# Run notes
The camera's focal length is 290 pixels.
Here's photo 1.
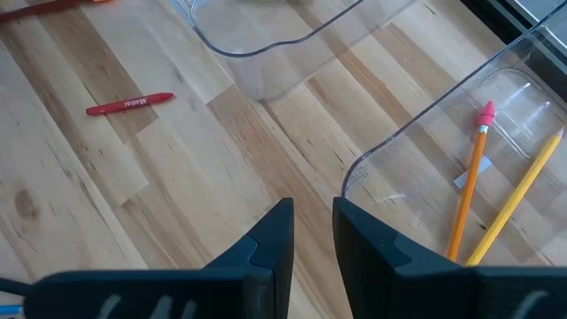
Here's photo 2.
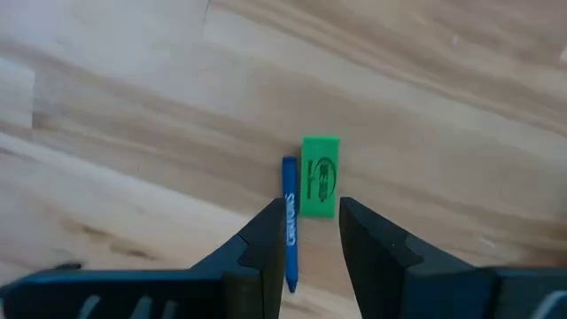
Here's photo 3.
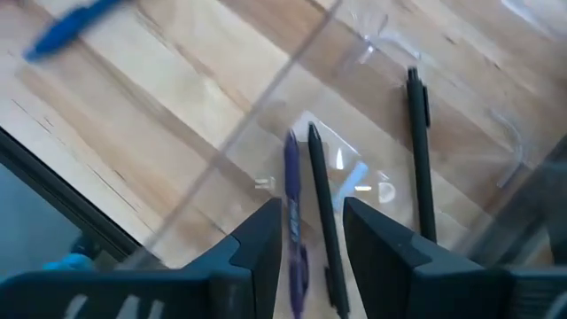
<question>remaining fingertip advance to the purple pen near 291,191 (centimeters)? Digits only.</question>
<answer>8.9</answer>
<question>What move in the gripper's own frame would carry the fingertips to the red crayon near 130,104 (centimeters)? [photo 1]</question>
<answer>left: 17.3 / up: 0.6 / forward: 19.7</answer>
